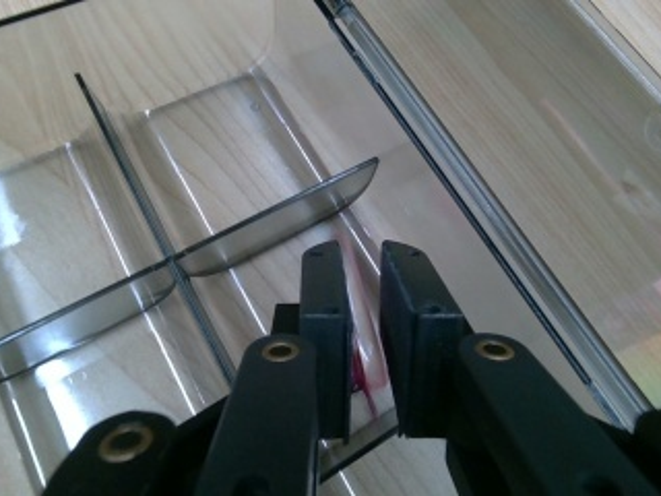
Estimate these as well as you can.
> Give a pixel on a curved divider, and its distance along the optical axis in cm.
(x=279, y=218), 11.9 centimeters
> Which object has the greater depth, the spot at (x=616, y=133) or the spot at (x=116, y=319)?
The spot at (x=616, y=133)
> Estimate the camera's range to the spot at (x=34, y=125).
12.7 centimeters
